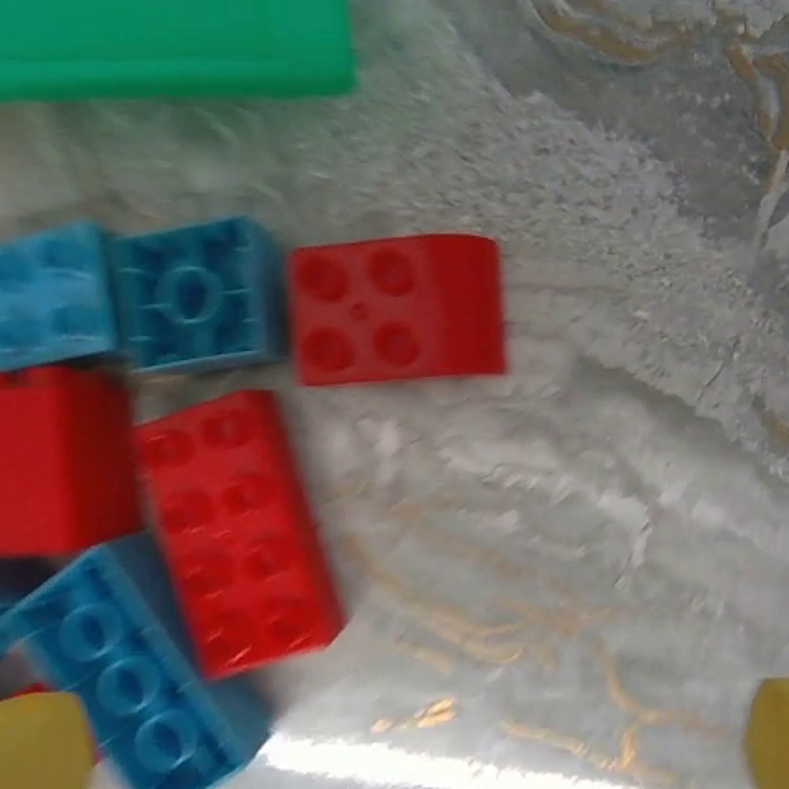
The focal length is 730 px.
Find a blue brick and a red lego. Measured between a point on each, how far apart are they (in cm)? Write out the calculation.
Blue brick: pixel (17, 305), depth ≈ 17.7 cm
Red lego: pixel (392, 307), depth ≈ 16.3 cm
Difference across the image ≈ 9.3 cm
Depth difference = 17.7 − 16.3 = 1.4 cm
Distance = √(difference across the image² + depth difference²) = √(9.3² + 1.4²) = 9.4 cm
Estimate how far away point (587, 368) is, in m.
0.17
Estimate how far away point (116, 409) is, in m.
0.18
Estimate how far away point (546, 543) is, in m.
0.18
